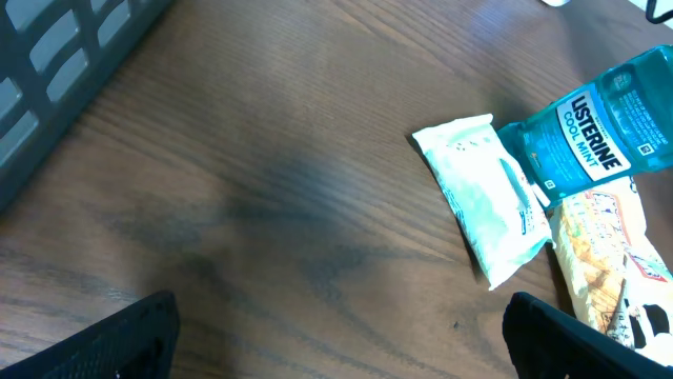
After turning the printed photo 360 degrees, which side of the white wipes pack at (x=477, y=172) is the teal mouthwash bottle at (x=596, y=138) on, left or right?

right

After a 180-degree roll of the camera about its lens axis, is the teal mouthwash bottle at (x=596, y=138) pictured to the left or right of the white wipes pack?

left

